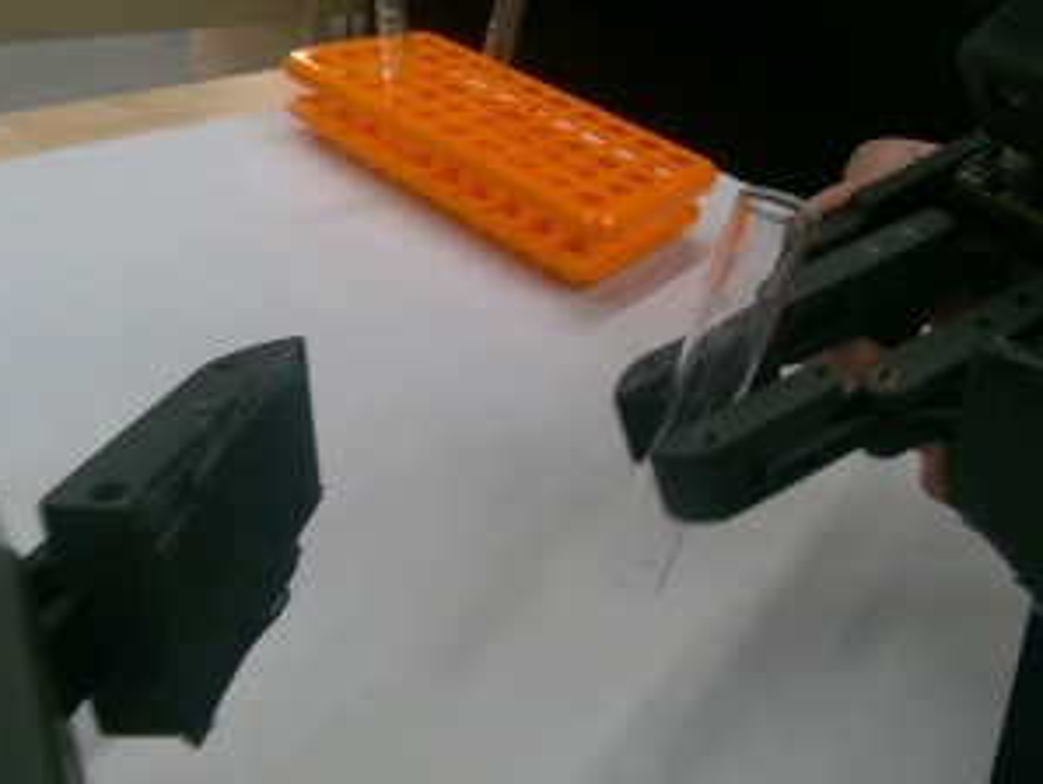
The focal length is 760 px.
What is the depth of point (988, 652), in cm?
25.8
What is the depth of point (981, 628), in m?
0.266
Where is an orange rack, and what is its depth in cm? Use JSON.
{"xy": [558, 180], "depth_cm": 38.6}
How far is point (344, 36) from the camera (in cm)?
179.0
